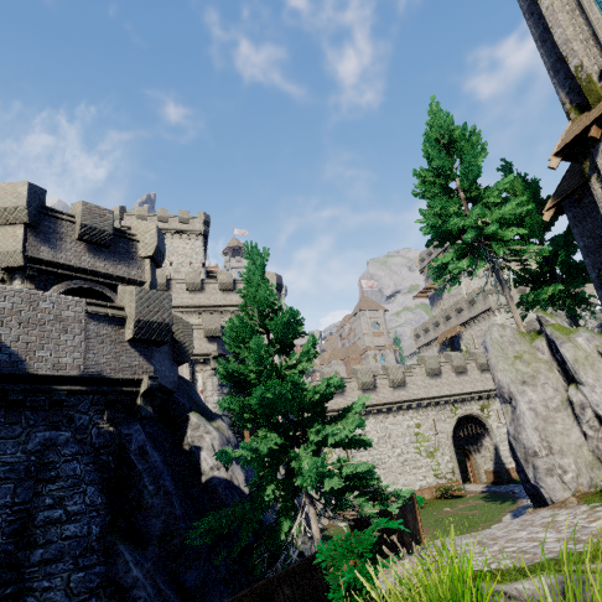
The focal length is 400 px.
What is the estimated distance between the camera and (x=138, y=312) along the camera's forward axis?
13980mm

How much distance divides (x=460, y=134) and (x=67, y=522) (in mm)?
21677

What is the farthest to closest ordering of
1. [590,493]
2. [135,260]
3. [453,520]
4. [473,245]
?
[453,520], [135,260], [473,245], [590,493]

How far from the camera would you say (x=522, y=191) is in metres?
21.0

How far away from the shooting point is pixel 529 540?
722 centimetres

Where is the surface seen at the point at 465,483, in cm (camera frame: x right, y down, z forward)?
(1643, 1826, 3688)

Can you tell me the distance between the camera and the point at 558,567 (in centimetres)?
377

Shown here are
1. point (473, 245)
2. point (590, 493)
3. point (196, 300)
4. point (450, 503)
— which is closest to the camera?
point (590, 493)

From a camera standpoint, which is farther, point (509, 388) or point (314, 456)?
point (509, 388)

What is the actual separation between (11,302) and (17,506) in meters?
5.49

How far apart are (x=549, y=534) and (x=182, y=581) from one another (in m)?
9.69

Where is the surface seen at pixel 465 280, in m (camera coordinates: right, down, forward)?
(28.49, -3.38, 66.19)

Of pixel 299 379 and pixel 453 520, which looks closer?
pixel 299 379

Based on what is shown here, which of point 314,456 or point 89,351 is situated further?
point 89,351

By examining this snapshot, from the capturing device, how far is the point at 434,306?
73086mm

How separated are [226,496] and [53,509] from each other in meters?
4.75

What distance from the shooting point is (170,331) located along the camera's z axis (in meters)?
14.7

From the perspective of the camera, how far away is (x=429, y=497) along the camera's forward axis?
1220 inches

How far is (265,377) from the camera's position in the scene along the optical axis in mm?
11690

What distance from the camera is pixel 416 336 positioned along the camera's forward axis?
68.0 meters

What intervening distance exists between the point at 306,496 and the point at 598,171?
14.2 metres

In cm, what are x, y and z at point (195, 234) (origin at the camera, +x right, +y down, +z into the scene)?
(-1393, -869, 5599)

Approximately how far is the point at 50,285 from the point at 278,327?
1115cm
